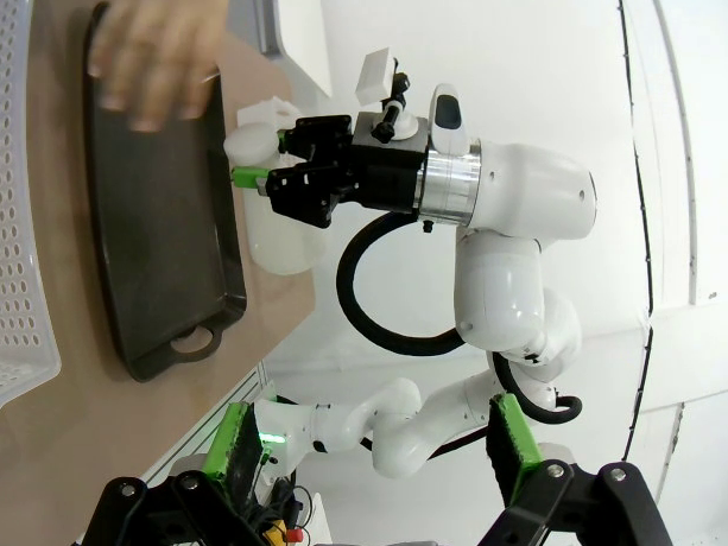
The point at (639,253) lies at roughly 1.57 m from the camera.
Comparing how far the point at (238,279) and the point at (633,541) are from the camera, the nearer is the point at (633,541).
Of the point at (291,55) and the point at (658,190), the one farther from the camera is the point at (658,190).
